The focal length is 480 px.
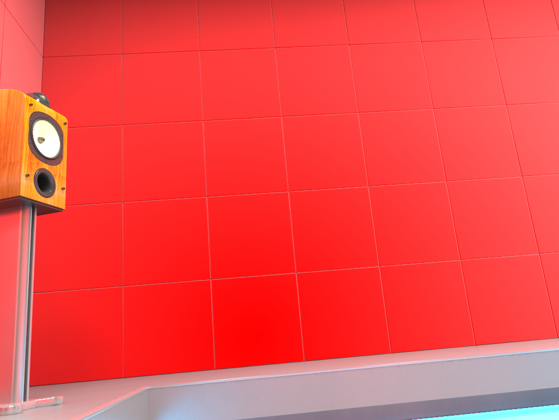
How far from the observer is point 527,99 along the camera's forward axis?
324cm

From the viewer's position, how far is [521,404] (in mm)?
2155

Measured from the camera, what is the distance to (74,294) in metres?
2.74

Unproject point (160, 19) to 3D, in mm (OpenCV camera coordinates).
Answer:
(-796, -1269, 3230)

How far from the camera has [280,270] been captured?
2845 millimetres

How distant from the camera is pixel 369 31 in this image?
10.8 ft

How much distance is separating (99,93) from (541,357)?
2.81m

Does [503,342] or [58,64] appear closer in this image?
[503,342]

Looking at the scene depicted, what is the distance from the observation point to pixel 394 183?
3.03m

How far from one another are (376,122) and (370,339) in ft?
4.44

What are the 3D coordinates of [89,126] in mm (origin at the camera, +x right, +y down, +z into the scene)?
(-1178, -520, 3007)

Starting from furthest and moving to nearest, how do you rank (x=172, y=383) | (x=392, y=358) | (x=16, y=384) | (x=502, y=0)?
(x=502, y=0) → (x=392, y=358) → (x=172, y=383) → (x=16, y=384)

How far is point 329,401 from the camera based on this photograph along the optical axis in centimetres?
192

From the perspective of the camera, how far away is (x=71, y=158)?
2.95 metres

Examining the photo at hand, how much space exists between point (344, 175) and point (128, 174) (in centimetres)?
133

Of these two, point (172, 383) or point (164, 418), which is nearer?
point (164, 418)

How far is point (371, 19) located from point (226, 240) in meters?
1.82

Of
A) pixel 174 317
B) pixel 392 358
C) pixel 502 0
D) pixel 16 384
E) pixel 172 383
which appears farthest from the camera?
pixel 502 0

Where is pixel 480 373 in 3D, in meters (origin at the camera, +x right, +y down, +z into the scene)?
(0.82, 0.67, 1.98)

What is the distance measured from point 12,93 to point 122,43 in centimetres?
170

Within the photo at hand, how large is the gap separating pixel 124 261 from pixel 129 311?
292 millimetres

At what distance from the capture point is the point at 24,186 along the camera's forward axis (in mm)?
1542

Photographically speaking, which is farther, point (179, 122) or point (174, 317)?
point (179, 122)
